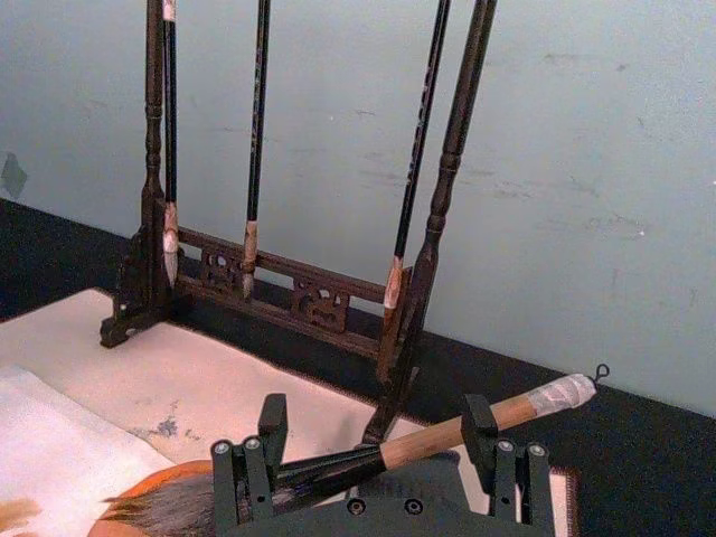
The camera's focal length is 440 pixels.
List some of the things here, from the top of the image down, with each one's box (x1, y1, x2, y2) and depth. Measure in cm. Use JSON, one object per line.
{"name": "dark wooden brush rack", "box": [101, 0, 496, 443], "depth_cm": 35.3}
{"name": "beige felt mat", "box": [0, 290, 568, 535], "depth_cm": 35.0}
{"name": "white paper sheet", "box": [0, 367, 171, 537], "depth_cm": 28.0}

